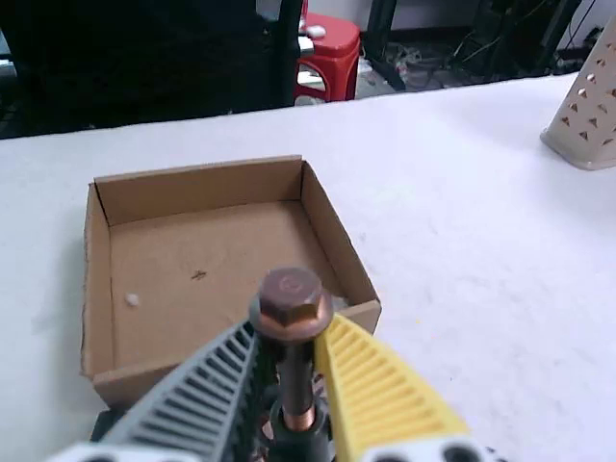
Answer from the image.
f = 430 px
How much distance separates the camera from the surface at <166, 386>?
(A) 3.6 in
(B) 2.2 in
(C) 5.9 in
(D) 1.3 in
(A)
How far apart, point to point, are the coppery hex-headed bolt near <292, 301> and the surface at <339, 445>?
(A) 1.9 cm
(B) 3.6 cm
(B)
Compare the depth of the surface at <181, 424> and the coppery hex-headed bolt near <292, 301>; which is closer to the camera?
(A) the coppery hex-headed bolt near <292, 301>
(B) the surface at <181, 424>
(B)
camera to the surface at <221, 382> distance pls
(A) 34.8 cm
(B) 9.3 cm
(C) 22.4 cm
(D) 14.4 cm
(B)
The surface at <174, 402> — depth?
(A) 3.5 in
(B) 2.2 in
(A)
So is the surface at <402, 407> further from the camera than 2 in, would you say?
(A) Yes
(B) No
(A)
